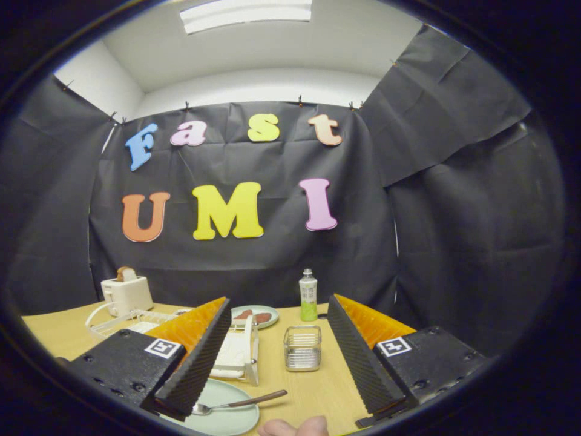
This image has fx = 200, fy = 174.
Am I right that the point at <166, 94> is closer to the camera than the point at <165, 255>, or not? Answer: no
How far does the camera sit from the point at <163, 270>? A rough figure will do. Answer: ~785 mm
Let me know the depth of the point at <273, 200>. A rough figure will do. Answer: ~980 mm
